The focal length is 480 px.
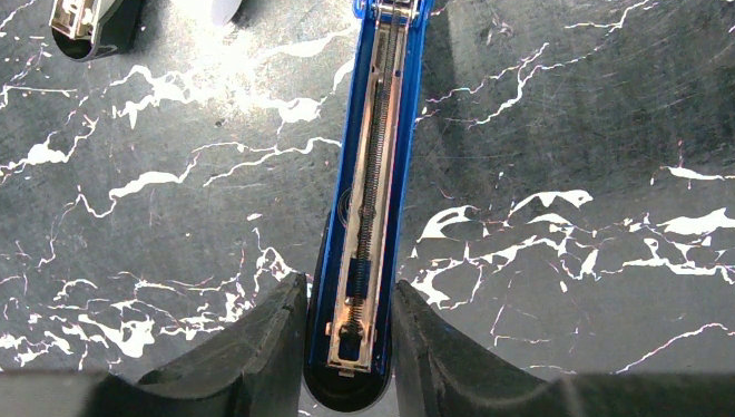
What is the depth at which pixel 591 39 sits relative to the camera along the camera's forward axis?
198 mm

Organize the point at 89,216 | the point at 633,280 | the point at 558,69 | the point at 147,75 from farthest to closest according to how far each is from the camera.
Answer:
the point at 89,216
the point at 147,75
the point at 633,280
the point at 558,69

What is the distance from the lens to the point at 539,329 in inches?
9.54

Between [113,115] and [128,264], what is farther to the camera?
[128,264]

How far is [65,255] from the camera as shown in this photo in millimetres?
298

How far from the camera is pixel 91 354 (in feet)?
1.053

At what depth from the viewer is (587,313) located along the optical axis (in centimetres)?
23.4

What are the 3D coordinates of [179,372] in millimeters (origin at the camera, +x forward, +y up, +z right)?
(73, -25, -29)

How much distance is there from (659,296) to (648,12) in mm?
124

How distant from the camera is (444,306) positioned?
25.0cm

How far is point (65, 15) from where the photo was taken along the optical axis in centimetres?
21.4

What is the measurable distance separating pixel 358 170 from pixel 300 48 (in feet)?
0.314

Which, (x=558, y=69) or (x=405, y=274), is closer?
(x=558, y=69)

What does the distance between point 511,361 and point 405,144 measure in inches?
5.80

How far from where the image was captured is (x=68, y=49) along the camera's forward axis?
22.2cm

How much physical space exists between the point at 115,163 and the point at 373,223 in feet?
0.614

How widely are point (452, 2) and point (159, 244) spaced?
8.03 inches

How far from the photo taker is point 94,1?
21.3 cm

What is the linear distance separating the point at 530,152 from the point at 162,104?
18.4 centimetres

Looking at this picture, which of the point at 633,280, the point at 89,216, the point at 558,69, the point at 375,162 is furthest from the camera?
the point at 89,216

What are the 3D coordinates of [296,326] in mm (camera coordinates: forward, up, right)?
(104, -26, -15)

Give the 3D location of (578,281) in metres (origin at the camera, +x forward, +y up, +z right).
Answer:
(0.230, -0.035, 0.100)

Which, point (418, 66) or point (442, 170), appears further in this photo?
point (442, 170)
